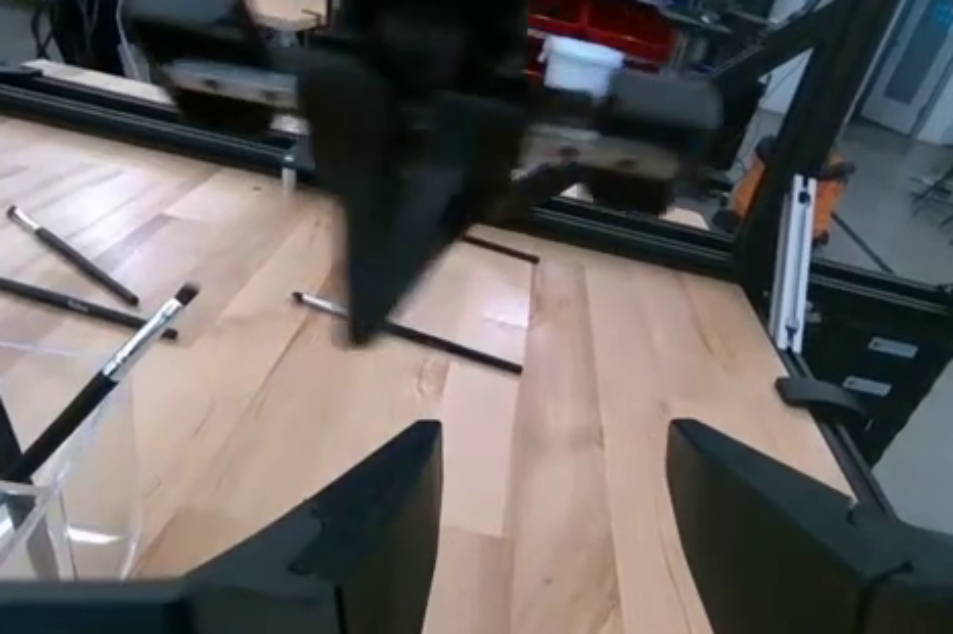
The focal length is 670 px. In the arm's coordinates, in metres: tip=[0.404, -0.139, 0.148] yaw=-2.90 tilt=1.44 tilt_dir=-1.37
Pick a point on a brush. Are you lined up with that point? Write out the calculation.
Brush: pixel (48, 238)
Going straight down, the gripper lands: below the picture
Gap right in the picture ≈ -0.266 m
Gap up in the picture ≈ 0.301 m
Picture right, in the arm's axes = (cos(yaw), sin(yaw)) = (cos(-2.90), sin(-2.90)) = (-0.971, -0.239)
Picture up, in the arm's axes = (-sin(yaw), cos(yaw)) = (0.239, -0.971)
Move = gap right × picture right + gap up × picture up = -0.266 × (-0.971, -0.239) + 0.301 × (0.239, -0.971) = (0.330, -0.229) m
Goal = tip + move = (0.404, -0.139) + (0.330, -0.229) = (0.734, -0.368) m
Distance to move = √(0.330² + (-0.229)²) = 0.402 m
Lined up (within 0.02 m)? 0.402 ≥ 0.02, so no
